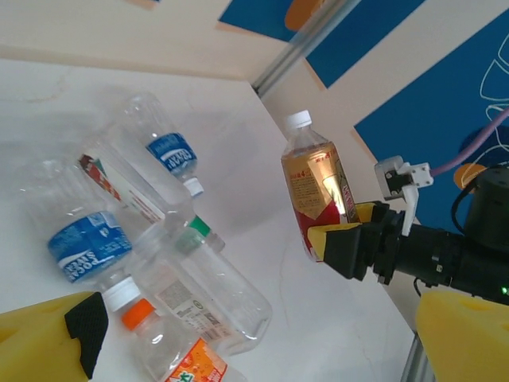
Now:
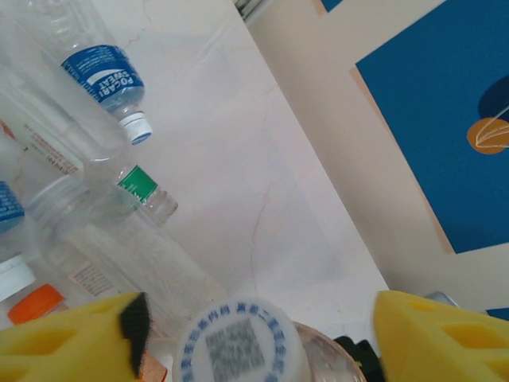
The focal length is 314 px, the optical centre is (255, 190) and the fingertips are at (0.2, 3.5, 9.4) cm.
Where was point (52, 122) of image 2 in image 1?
[144, 187]
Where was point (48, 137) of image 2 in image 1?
[142, 197]
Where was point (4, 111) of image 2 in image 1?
[115, 182]
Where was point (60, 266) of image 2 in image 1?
[150, 286]
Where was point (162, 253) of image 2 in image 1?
[224, 273]
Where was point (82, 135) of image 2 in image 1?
[162, 195]
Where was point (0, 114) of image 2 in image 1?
[115, 185]
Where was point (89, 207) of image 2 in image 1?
[174, 242]
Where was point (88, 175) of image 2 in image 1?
[167, 222]
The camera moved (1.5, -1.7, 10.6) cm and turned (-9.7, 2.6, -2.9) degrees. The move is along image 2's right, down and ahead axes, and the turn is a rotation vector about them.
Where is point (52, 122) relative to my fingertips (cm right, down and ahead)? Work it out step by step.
Same point in image 1: (144, 187)
Lens distortion: small
Corrected for the turn = (144, 187) rotated by (9.7, -2.6, 2.9) degrees = (127, 126)
Disparity in x = 127 − 52 = 75 px
Pixels from centre = 127 − 255 = -128 px
Depth = (focal length × move right − pixels from centre × move ahead) / disparity = (314 × 1.5 − (-128) × 10.6) / 75 = (471 − (-1356.8)) / 75 = 1827.8 / 75 = 24.4 cm
Right of the camera = (x − centre x) × depth / focal length = (52 − 255) × 24.4 / 314 = -15.8 cm
Down from the camera = (y − centre y) × depth / focal length = (122 − 190) × 24.4 / 314 = -5.3 cm
Offset = (right, down, depth) − fingertips = (-15.8, -5.3, 24.4) − (0.2, 3.5, 9.4) = (-16.0, -8.8, 15.0) cm
Between the fingers? no
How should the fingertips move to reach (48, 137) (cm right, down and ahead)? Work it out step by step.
Same point in image 1: (142, 197)
Lens distortion: small
Corrected for the turn = (142, 197) rotated by (9.7, -2.6, 2.9) degrees = (125, 137)
Disparity in x = 125 − 48 = 77 px
Pixels from centre = 125 − 255 = -130 px
Depth = (focal length × move right − pixels from centre × move ahead) / disparity = (314 × 1.5 − (-130) × 10.6) / 77 = (471 − (-1378)) / 77 = 1849 / 77 = 24.0 cm
Right of the camera ≈ -16.0 cm
Down from the camera ≈ -4.1 cm
Offset = (right, down, depth) − fingertips = (-16.0, -4.1, 24.0) − (0.2, 3.5, 9.4) = (-16.2, -7.6, 14.6) cm
Between the fingers? no
